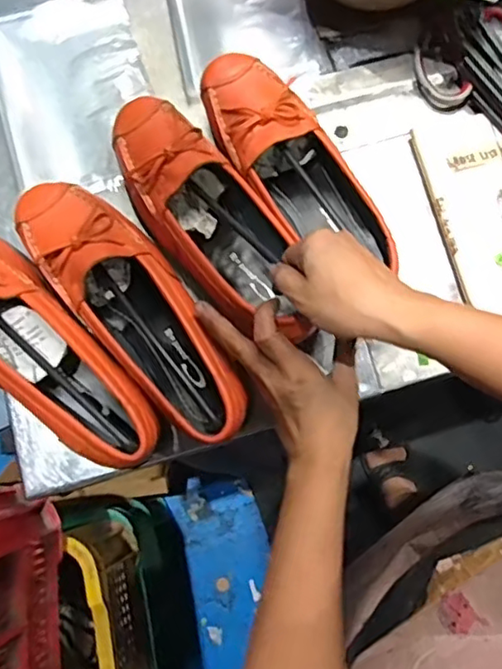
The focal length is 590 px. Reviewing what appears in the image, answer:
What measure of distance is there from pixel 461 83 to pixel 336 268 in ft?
0.987

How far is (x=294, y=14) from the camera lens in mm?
566

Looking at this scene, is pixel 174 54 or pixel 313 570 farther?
pixel 174 54

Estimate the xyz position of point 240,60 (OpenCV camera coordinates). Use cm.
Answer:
(-0.9, -23.6, 50.2)

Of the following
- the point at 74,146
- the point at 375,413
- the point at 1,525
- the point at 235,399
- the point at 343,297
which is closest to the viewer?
the point at 343,297

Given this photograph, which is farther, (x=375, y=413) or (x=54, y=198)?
(x=375, y=413)

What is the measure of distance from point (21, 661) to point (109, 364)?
1.229 ft

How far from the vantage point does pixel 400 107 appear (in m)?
0.539

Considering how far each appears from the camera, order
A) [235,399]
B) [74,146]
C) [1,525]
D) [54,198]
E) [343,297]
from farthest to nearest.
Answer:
[1,525] > [74,146] > [54,198] > [235,399] > [343,297]

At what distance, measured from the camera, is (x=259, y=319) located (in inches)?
16.50

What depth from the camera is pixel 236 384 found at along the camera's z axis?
0.457 meters

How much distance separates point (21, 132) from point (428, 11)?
40.1 cm

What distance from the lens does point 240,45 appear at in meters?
0.557

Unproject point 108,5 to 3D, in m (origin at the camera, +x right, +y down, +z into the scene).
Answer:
(-0.137, -0.319, 0.570)

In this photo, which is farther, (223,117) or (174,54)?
(174,54)

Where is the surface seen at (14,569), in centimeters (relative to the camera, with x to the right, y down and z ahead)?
(-24.9, 24.8, 66.2)

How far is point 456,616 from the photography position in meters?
0.264

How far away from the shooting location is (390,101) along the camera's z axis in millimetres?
541

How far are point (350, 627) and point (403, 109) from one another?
451 millimetres

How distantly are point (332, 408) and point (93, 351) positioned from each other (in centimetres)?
18.6

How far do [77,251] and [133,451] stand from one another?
6.20 inches

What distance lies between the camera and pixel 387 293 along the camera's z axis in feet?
1.170

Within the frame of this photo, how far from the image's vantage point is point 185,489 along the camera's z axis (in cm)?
124.2
